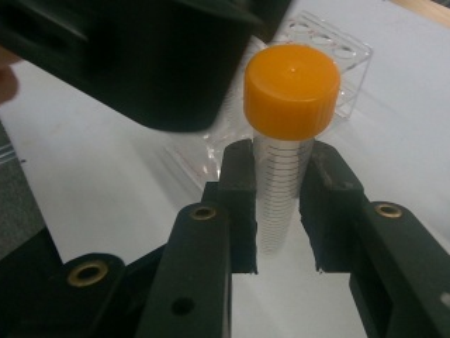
[request] Measure the width of the glossy orange plastic cap from the image. In centimetres, please. Tell me briefly.
[reply] Just about 1.7 cm.
[request] Checking: how far is the glossy orange plastic cap from my camera right now? In centimetres, please. Tell me briefly.
[reply] Looks like 5.7 cm.
